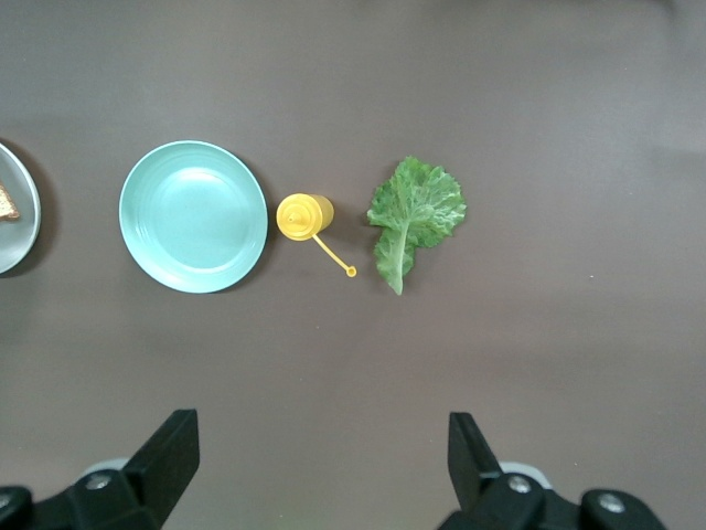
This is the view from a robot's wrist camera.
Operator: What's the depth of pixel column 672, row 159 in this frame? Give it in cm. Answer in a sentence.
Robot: Relative to the camera, pixel column 672, row 159 sits at a depth of 54 centimeters.
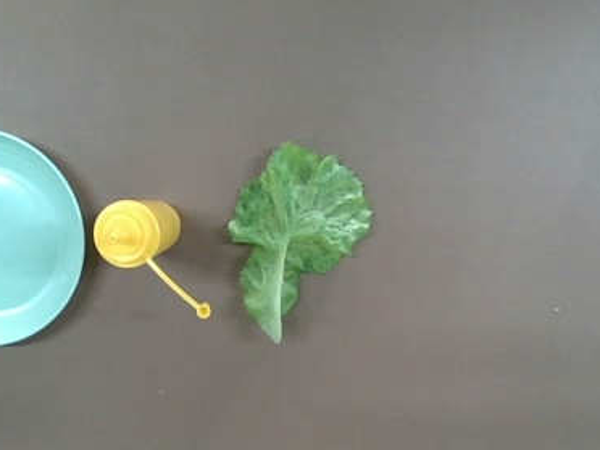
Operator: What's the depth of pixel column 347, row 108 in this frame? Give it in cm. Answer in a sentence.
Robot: Relative to the camera, pixel column 347, row 108 sits at a depth of 58 centimeters.
